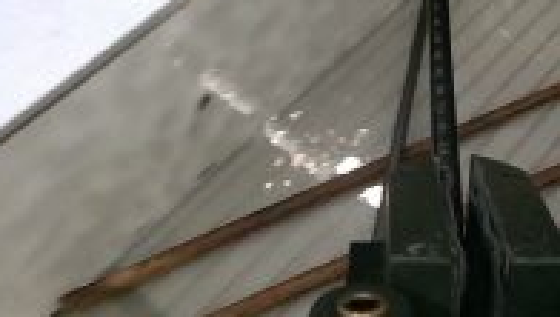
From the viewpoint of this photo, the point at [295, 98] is twenty-five centimetres away.
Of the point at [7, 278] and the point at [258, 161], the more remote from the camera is the point at [258, 161].
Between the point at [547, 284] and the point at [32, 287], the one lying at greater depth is the point at [32, 287].
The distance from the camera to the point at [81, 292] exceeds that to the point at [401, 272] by fifteen centimetres.
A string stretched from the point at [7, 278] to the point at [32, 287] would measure one centimetre.
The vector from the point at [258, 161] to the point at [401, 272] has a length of seventeen centimetres.
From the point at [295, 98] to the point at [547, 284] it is nineteen centimetres.
